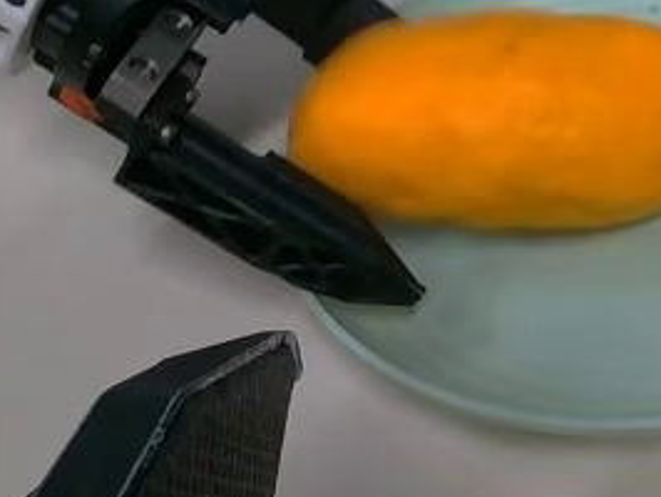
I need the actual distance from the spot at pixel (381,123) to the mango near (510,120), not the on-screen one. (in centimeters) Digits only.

3.2

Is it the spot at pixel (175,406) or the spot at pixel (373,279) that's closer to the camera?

spot at pixel (175,406)

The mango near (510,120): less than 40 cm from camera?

Yes.

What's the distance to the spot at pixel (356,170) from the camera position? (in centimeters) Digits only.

25.0

